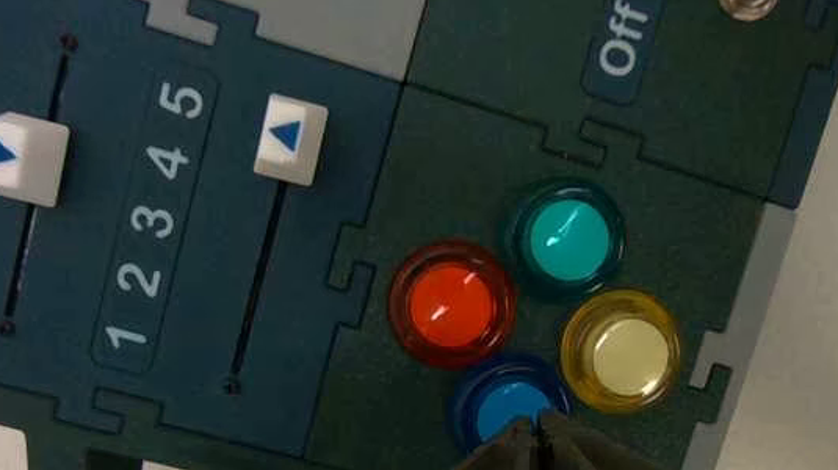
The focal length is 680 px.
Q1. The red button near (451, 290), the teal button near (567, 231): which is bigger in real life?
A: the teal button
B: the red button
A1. B

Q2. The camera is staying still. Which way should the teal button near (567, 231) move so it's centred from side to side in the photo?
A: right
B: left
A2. B

